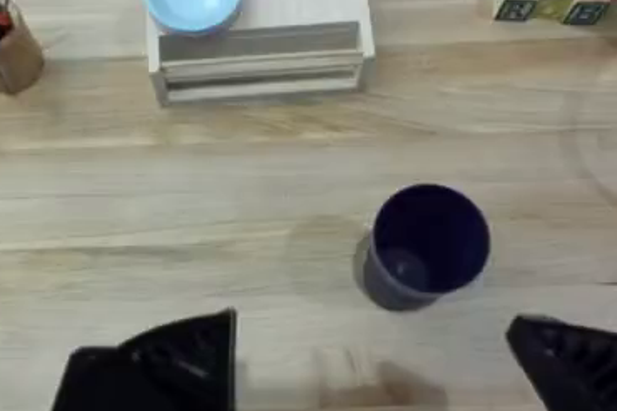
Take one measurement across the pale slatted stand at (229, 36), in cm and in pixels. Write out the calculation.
True span ≈ 18.2 cm
Opposite edges: (148, 42), (370, 26)
Span in the image = √((370 − 148)² + (42 − 26)²) = 223 px
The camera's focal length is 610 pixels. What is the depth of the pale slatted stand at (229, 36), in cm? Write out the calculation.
Distance from the camera = focal length × true span / span in the image = 610 × 18.2 / 223 = 49.8 cm
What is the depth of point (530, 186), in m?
0.514
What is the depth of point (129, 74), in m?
0.554
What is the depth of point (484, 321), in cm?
48.5
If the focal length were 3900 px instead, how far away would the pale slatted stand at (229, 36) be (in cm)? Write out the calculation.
Distance from the camera = focal length × true span / span in the image = 3900 × 18.2 / 223 = 318.3 cm
